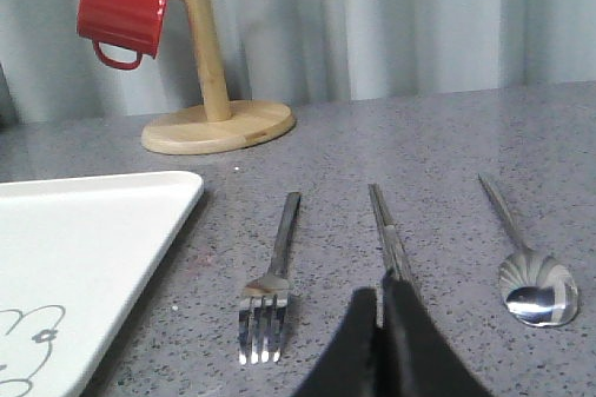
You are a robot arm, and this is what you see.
### Please say which is farther from the gripper's fingertips: the spoon at x=540, y=293 or the tray at x=85, y=242.
The tray

### So in this shot, is the spoon at x=540, y=293 right or left of the fork at x=263, y=306?
Right

### quick one: in the image, would the tray at x=85, y=242 go down or up to get to the fork at x=263, y=306?
Down

### Would the gripper fingertips undershoot the fork at x=263, y=306 given a forward move of 9.6 cm? Write 1 for yes and 0 for no.
1

